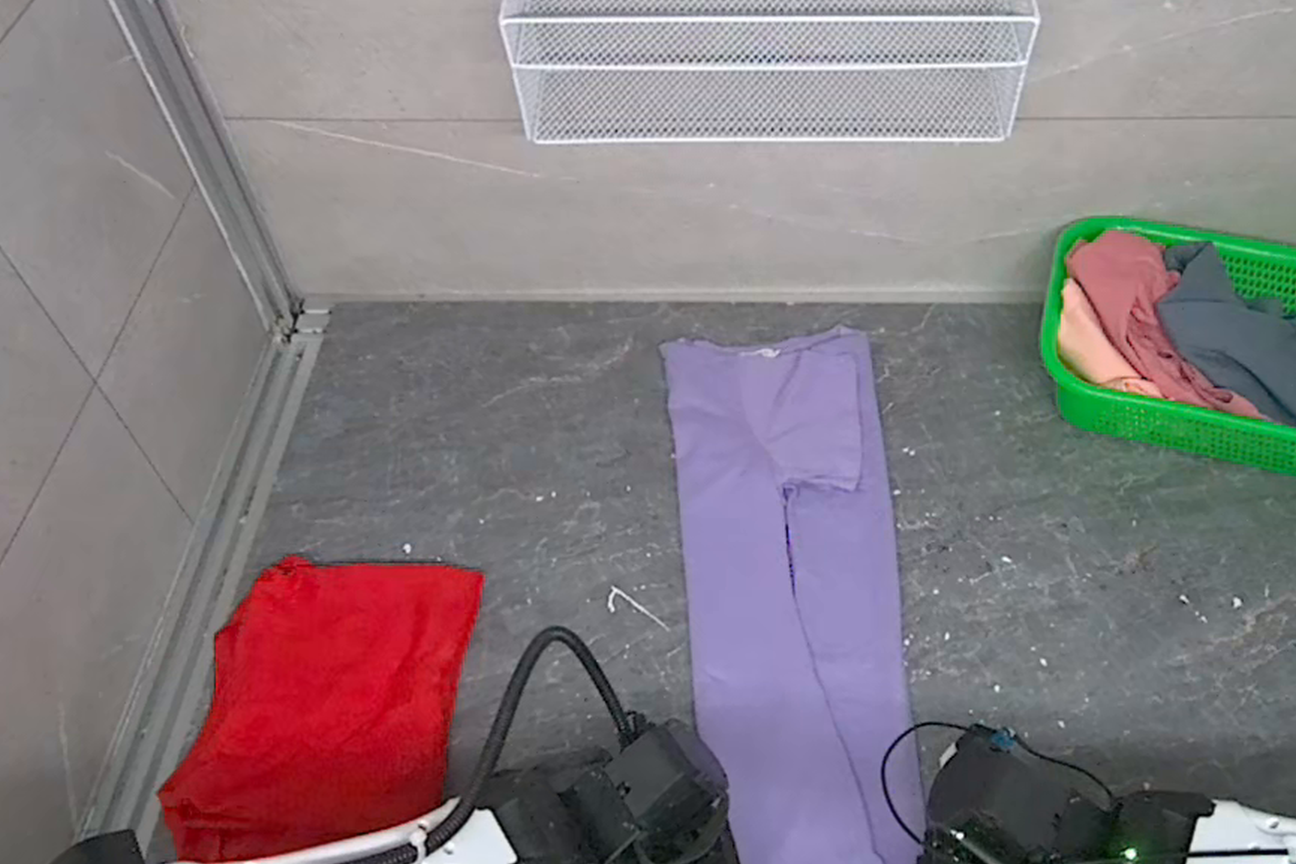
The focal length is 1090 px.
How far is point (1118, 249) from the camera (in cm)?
112.1
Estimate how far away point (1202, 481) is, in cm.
107.5
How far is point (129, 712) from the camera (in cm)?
97.7
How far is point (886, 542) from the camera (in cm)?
103.0
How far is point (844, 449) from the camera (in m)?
1.09
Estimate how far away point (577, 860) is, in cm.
60.3
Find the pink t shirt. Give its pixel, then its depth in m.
(1113, 333), 1.059 m
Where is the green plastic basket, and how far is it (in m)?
(1220, 351), 1.058 m
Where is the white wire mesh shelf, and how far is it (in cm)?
(603, 54), 89.5 cm
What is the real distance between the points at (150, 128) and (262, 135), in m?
0.10
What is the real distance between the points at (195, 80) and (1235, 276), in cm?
106.8
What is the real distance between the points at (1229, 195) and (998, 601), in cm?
52.0
